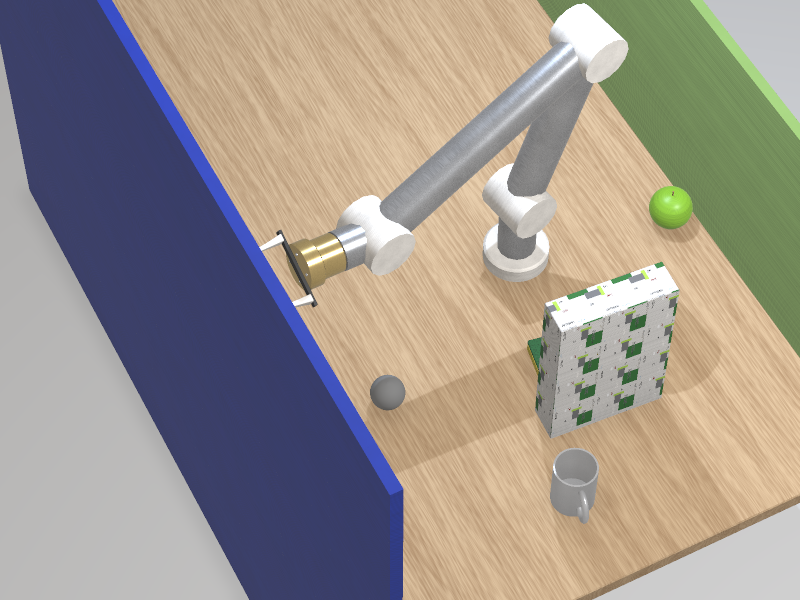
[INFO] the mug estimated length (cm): 11
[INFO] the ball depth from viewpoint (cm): 377
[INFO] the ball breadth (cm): 5
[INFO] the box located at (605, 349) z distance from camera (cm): 363
